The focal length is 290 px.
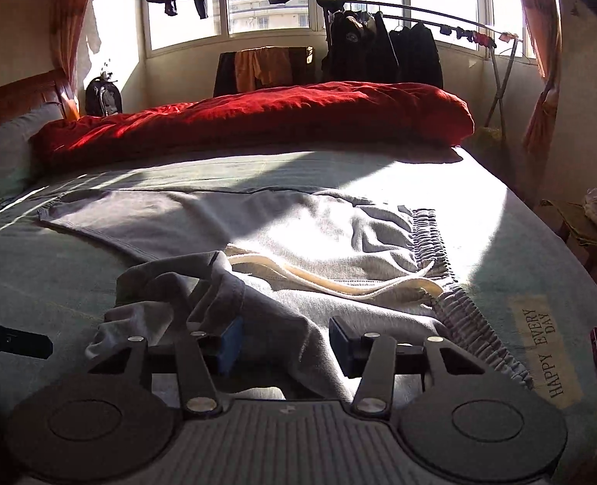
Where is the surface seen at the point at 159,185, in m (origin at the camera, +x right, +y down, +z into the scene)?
(-0.315, -0.133, 0.591)

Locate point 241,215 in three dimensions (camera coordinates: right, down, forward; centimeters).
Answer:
(-8.7, -4.1, 42.9)

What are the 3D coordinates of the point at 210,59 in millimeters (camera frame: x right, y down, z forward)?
(-737, -1595, 2034)

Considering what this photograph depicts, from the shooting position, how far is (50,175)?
2.888ft

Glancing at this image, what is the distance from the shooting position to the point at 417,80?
4.783 ft

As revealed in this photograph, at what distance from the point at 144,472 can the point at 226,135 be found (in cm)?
86.0

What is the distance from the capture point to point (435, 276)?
282 mm

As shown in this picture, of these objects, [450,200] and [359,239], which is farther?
[450,200]

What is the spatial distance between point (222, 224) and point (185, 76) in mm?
2418

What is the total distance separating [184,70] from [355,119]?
2126mm

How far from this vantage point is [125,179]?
665 mm

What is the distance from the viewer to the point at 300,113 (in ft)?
2.492

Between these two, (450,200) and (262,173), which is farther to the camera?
(262,173)

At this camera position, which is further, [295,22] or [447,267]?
[295,22]

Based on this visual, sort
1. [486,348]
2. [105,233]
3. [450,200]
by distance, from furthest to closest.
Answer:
[450,200] > [105,233] > [486,348]

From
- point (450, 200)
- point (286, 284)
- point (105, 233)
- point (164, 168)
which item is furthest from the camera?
point (164, 168)

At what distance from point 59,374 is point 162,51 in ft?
9.142

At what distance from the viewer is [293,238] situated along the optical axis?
0.365 meters

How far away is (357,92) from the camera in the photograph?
0.832 m

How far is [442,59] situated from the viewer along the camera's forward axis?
6.168 feet

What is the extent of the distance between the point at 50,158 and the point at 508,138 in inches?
110.47

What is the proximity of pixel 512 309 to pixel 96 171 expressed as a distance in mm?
1107

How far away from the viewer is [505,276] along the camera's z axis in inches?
12.20
